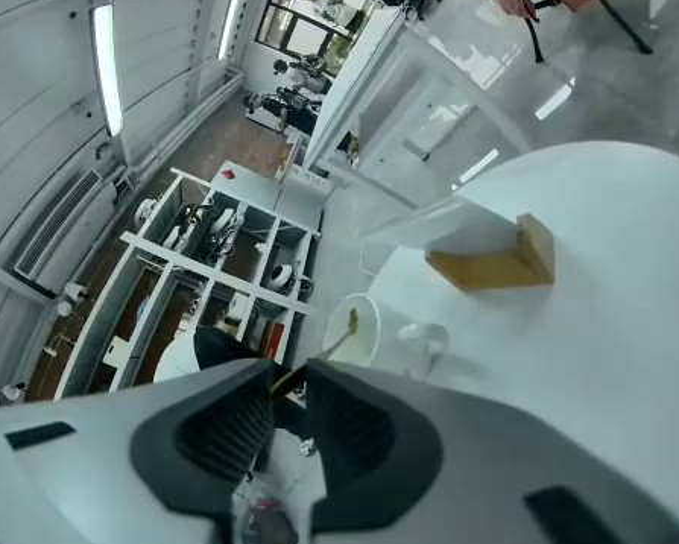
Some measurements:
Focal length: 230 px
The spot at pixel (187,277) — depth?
about 216.1 cm
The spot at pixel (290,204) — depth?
about 281.1 cm
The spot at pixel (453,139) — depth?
about 128.1 cm
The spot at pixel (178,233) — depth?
about 187.1 cm
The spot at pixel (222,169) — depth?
about 239.2 cm
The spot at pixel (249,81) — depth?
about 392.0 cm
